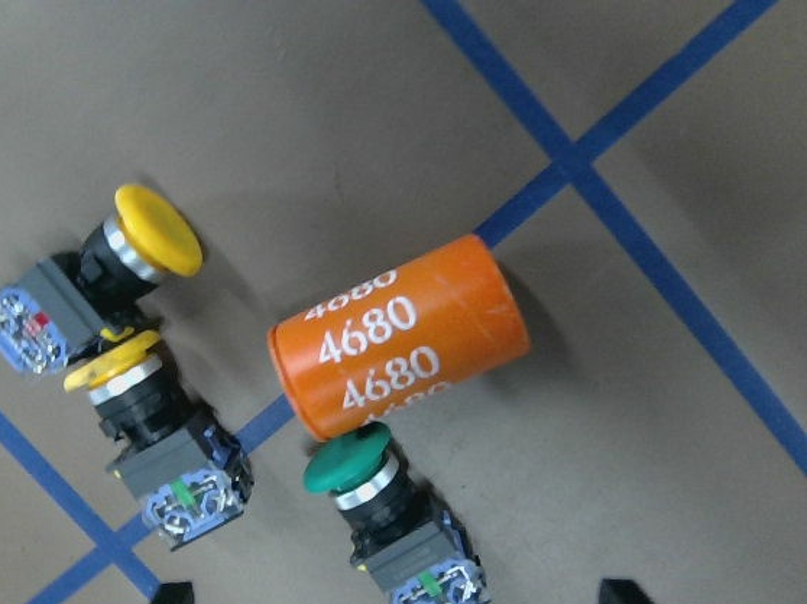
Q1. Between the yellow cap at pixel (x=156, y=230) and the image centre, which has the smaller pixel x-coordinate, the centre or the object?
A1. the object

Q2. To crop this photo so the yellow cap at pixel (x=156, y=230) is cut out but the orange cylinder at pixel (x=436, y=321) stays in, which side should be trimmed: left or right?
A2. left

